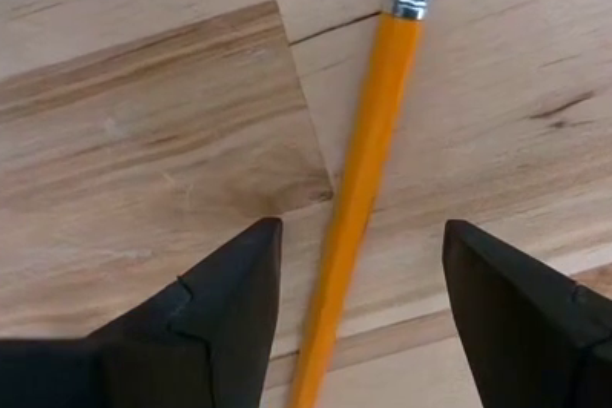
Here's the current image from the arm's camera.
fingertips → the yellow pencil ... 2.6 cm
